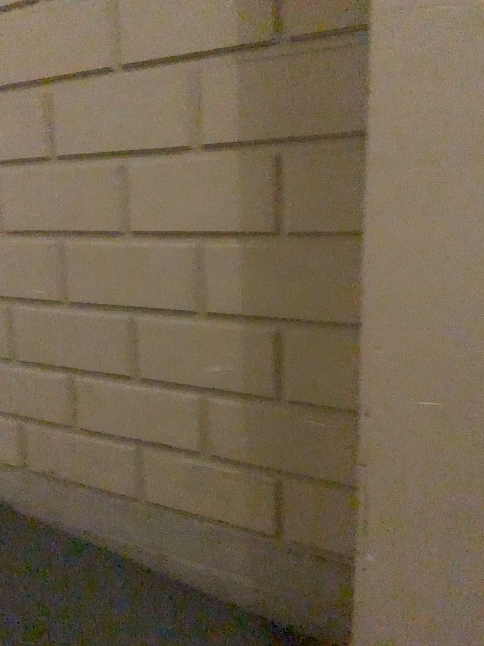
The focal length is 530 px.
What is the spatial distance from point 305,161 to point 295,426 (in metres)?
0.87

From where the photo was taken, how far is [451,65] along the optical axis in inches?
44.1

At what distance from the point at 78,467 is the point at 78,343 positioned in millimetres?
572

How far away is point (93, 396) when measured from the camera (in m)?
2.24

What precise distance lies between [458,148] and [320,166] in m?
0.54

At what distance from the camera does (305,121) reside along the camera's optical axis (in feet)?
5.32

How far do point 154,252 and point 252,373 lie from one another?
573mm

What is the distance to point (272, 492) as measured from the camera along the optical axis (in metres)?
1.92

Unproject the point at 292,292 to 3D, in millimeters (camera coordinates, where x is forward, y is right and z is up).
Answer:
(1744, 168, 75)

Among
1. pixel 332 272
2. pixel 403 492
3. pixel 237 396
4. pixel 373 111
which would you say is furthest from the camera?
pixel 237 396

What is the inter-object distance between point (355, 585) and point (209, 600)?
0.79 meters

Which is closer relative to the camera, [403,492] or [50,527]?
[403,492]

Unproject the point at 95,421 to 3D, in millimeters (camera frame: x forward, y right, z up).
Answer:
(2264, -614, -446)

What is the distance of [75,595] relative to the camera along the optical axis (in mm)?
2010

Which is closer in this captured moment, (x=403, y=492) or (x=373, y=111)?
(x=373, y=111)

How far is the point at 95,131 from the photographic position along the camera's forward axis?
1.99 m

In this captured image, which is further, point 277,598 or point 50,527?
point 50,527

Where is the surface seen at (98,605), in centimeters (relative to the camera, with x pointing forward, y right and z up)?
(197, -53, -107)

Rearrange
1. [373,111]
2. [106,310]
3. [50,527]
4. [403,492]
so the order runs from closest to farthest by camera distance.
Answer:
1. [373,111]
2. [403,492]
3. [106,310]
4. [50,527]

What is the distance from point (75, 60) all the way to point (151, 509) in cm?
177

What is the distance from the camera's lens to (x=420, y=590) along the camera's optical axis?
4.49 feet

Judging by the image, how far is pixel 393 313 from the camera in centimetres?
127

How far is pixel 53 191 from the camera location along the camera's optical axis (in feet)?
7.03
